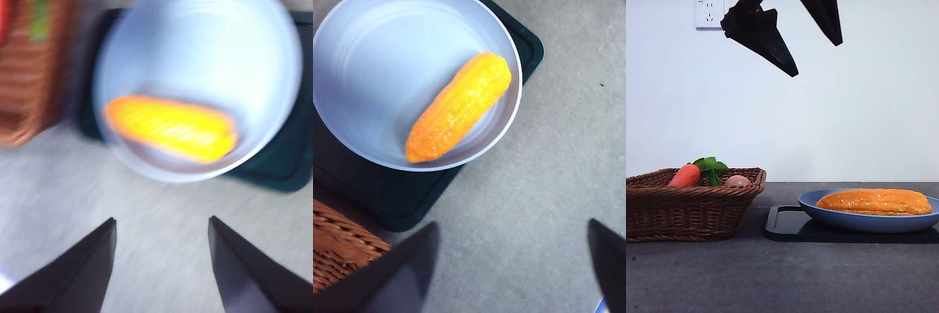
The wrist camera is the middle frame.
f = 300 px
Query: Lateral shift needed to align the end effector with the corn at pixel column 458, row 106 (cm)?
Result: left by 5.2 centimeters
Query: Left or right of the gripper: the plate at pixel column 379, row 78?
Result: left
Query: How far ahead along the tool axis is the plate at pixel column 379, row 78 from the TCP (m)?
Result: about 0.211 meters
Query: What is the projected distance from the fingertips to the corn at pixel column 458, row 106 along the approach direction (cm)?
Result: about 16.5 centimeters
